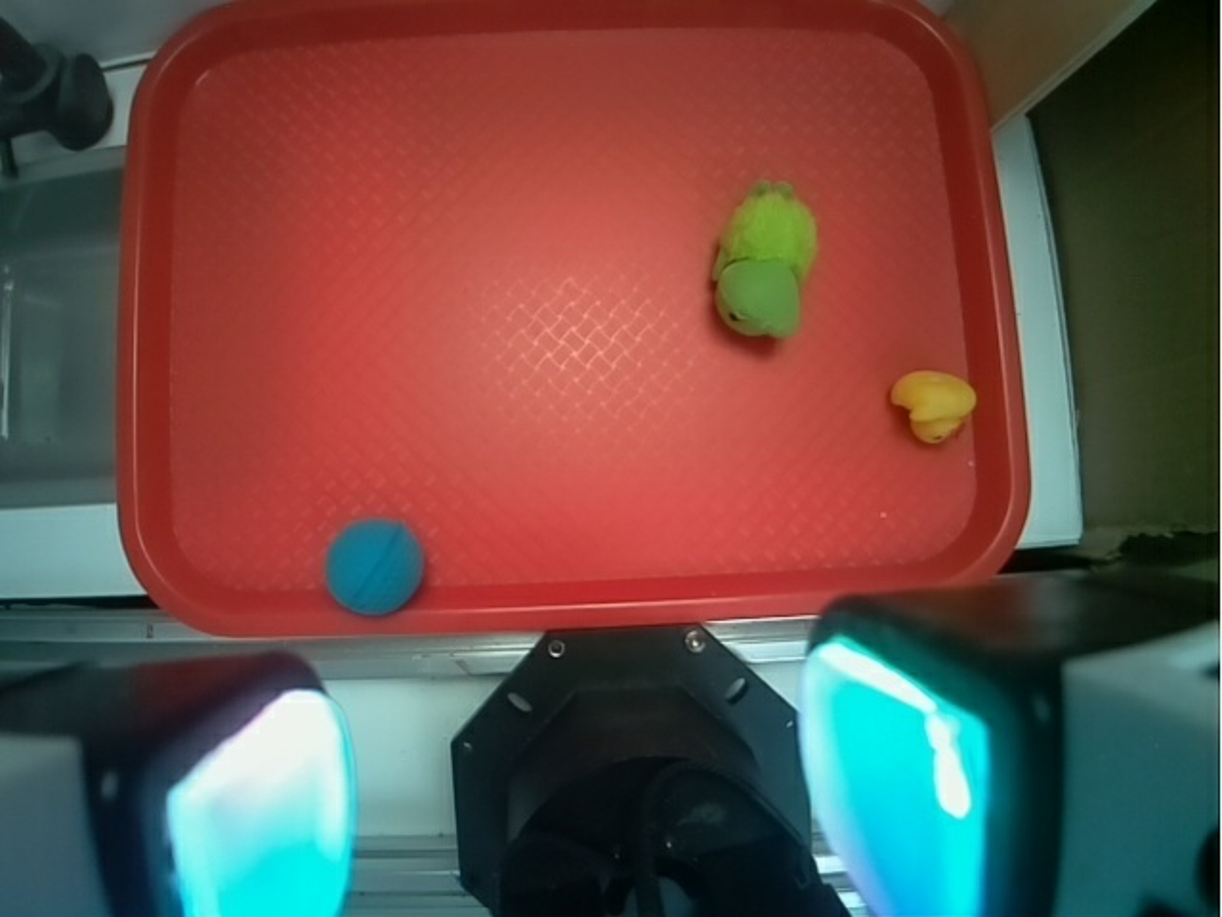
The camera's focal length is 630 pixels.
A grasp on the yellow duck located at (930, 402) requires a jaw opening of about 33 mm.
